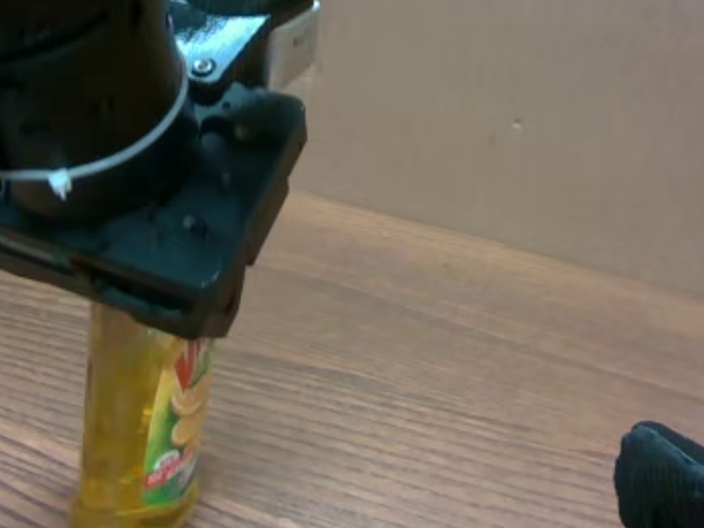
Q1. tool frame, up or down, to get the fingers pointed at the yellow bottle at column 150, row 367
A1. Down.

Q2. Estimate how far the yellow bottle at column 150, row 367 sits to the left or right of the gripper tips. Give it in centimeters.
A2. 5.3 centimeters left.

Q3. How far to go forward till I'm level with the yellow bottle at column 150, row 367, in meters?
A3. 0.111 meters.

